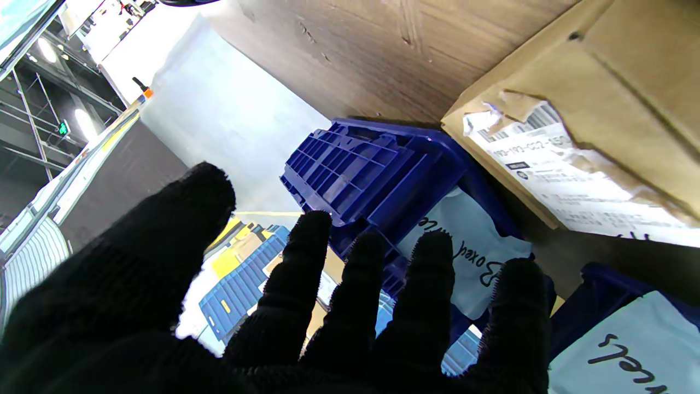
- How far away does the box at (579, 103) sit from the point where this was shot? [meters] Answer in a sentence.
- I'd say 0.105 m.
- In this picture, how far from the camera is pixel (66, 90)? [meters] Answer in a sentence.
- The depth is 5.012 m.
- Next: pixel (276, 83) or pixel (62, 222), which is closer to the camera? Tell me briefly.
- Going with pixel (276, 83).
